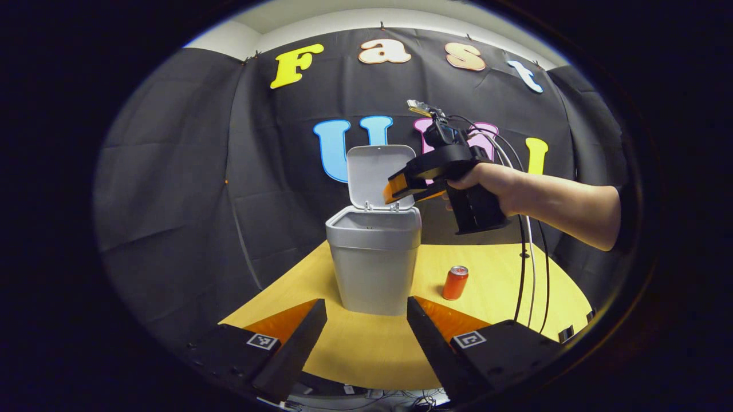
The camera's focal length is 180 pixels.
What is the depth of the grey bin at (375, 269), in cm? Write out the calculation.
Actual span ≈ 19.3 cm
Edge pixels: (326, 230), (421, 230)
Apparent span = 421 − 326 = 95 px
Depth = focal length × actual span ÷ apparent span = 180 × 19.3 ÷ 95 = 36.6 cm
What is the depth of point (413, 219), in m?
0.49
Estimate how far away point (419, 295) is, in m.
0.51
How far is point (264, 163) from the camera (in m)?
0.79
